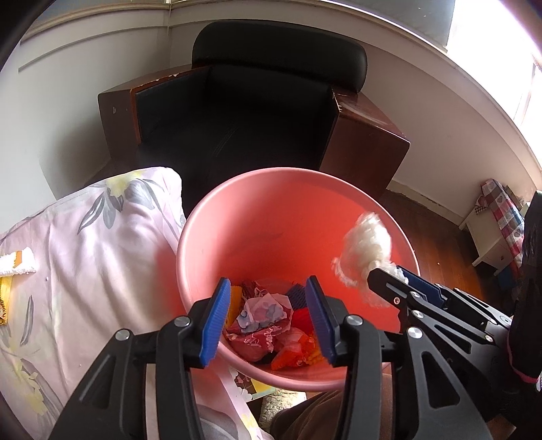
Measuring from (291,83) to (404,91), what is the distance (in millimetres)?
626

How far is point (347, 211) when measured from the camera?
249mm

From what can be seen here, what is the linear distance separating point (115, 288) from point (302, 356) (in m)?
0.226

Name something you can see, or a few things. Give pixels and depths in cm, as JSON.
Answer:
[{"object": "pink bin", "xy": [203, 217], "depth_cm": 18.4}]

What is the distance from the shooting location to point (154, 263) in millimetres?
166

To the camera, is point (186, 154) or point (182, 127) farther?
point (182, 127)

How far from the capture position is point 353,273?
0.170m

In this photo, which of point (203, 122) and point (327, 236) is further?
point (203, 122)

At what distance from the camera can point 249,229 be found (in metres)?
0.275

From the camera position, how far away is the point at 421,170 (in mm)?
1033

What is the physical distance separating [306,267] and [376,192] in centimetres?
28.9

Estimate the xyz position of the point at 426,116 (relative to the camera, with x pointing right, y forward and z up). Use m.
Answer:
(0.868, 0.781, 0.627)

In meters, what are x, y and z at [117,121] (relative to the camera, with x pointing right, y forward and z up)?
(-0.475, 0.457, 0.341)

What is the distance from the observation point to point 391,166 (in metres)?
0.408

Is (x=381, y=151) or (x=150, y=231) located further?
(x=381, y=151)

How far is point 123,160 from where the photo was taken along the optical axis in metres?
0.573

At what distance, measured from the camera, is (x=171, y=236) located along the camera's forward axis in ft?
0.718

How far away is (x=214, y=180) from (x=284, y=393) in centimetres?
57.4
